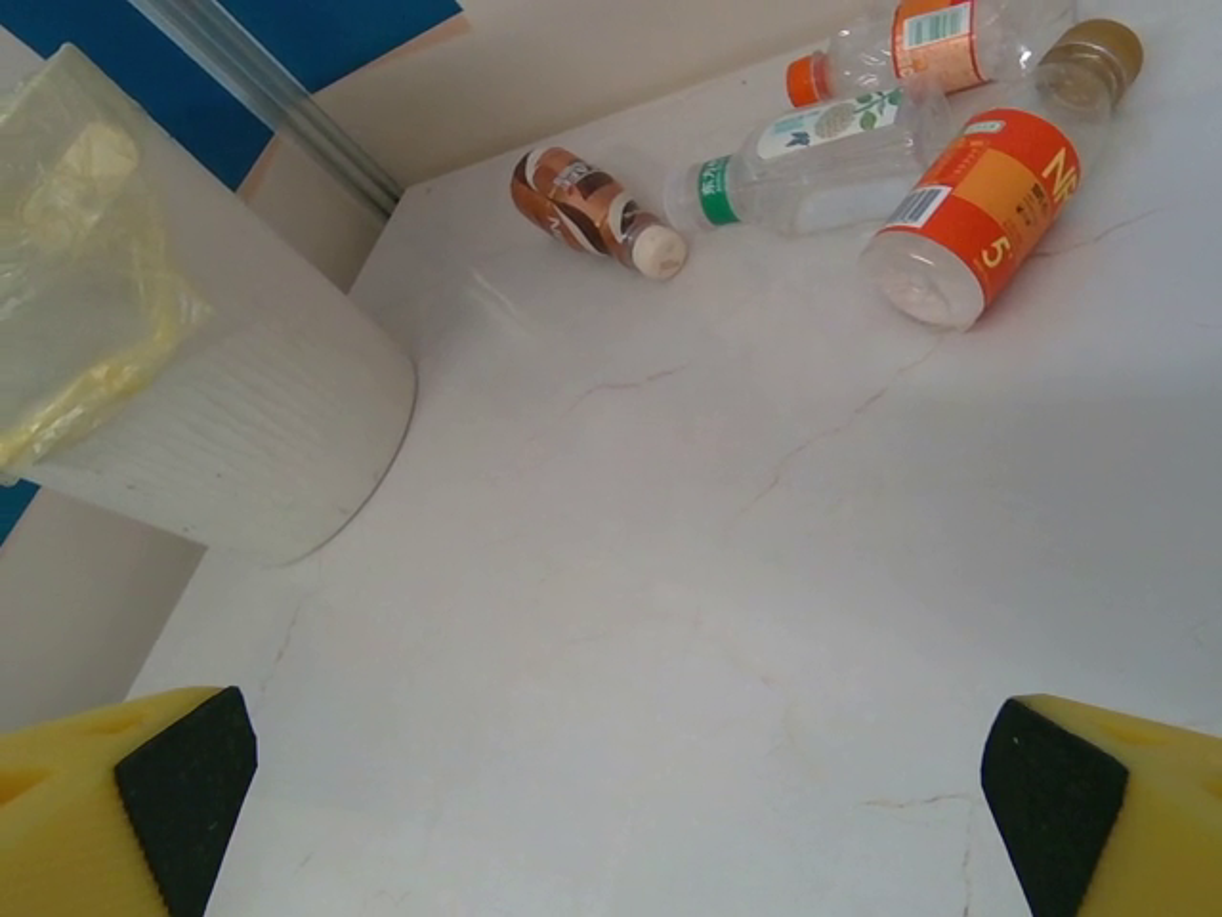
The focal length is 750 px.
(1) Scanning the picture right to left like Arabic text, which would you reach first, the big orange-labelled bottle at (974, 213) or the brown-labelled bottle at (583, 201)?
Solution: the big orange-labelled bottle
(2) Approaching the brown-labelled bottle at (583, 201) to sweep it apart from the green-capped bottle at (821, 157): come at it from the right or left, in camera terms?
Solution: right
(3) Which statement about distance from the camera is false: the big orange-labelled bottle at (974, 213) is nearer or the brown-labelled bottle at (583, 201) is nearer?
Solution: the brown-labelled bottle is nearer
